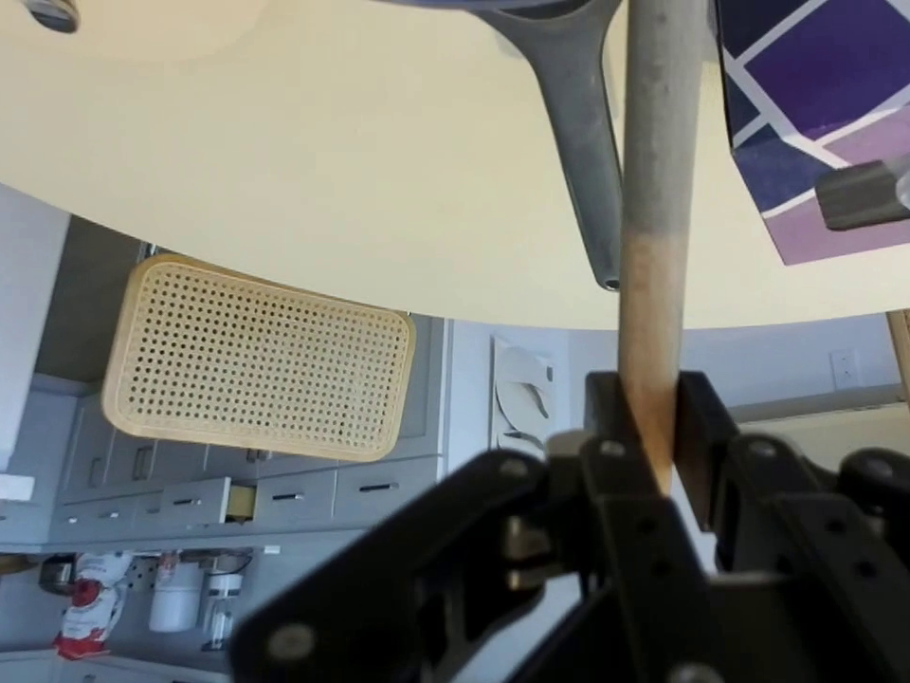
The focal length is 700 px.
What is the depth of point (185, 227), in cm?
59.5
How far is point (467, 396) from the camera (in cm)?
210.8
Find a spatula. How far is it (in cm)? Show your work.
Pixel: (656, 294)
Opposite edges: (622, 245), (688, 247)
Span in the image = √((688 − 622)² + (247 − 245)²) = 66 px
Physical span ≈ 1.4 cm
Distance = focal length × physical span ÷ span in the image = 700 × 1.4 ÷ 66 = 14.8 cm
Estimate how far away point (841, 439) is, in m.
1.89
